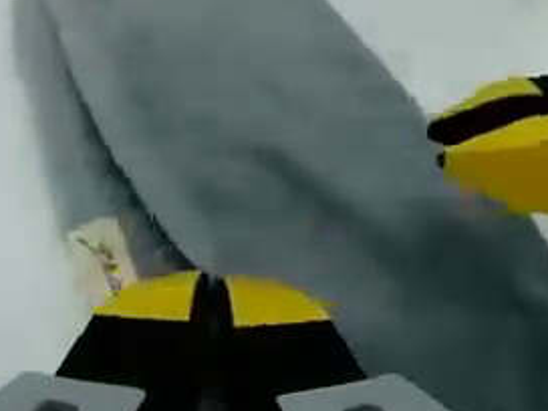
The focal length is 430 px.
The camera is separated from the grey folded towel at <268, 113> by 6.9 inches.
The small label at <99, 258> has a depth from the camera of 5.3 inches.
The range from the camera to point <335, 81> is 8.1 inches.
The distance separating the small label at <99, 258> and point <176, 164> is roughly 1.7 inches.
